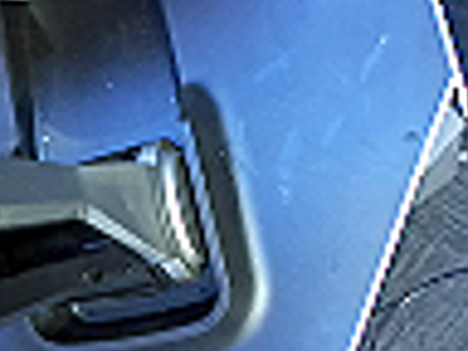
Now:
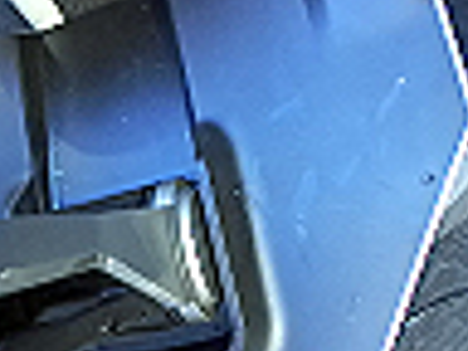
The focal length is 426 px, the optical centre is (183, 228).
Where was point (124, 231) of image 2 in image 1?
[106, 183]
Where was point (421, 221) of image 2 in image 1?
[402, 181]
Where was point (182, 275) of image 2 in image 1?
[168, 235]
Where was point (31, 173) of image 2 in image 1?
[17, 140]
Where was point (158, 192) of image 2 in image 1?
[143, 152]
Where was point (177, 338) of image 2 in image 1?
[162, 304]
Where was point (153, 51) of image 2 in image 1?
[138, 16]
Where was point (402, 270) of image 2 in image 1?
[382, 229]
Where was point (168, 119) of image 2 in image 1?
[153, 84]
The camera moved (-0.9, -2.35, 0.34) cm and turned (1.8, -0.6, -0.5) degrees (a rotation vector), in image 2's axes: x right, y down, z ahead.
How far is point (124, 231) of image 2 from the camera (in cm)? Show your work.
Match in image 1: (106, 183)
Lens distortion: small
Corrected for the turn = (106, 183) rotated by (-1.8, 0.6, 0.5) degrees = (111, 196)
Disparity in y = 196 − 231 = -35 px
Pixels from centre = 196 − 228 = -32 px
Depth = (focal length × move down − pixels from centre × move ahead) / disparity = (426 × (-2.35) − (-32) × 0.34) / (-35) = (-1001.1 − (-10.88)) / (-35) = -990.22 / (-35) = 28.3 cm
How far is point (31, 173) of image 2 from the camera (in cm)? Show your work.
Match in image 1: (17, 140)
Lens distortion: small
Corrected for the turn = (17, 140) rotated by (-1.8, 0.6, 0.5) degrees = (24, 153)
Disparity in y = 153 − 173 = -20 px
Pixels from centre = 153 − 228 = -75 px
Depth = (focal length × move down − pixels from centre × move ahead) / disparity = (426 × (-2.35) − (-75) × 0.34) / (-20) = (-1001.1 − (-25.5)) / (-20) = -975.6 / (-20) = 48.8 cm
